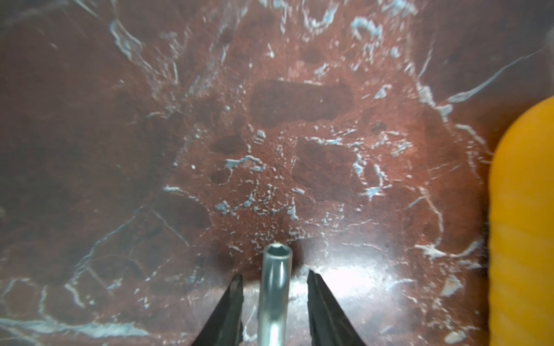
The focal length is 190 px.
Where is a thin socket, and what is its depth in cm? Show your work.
Location: (278, 253)
Endpoints: (259, 293), (288, 296)
Size in the image = sqrt((288 - 259)^2 + (296 - 293)^2) = 29 px
Real size: about 1.4 cm
Distance = focal length * real size / size in the image = 190 * 1.4 / 29 = 9.2 cm
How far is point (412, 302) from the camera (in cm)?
11.5
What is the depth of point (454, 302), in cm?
11.7
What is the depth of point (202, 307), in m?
0.11
